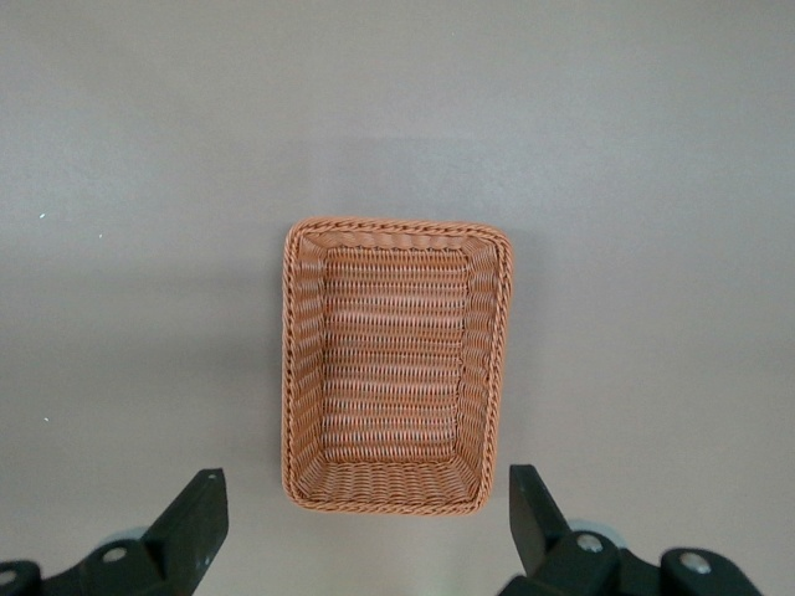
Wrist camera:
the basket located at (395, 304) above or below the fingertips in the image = above
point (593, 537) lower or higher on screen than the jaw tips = lower
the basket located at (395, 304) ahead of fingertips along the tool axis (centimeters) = 42.0
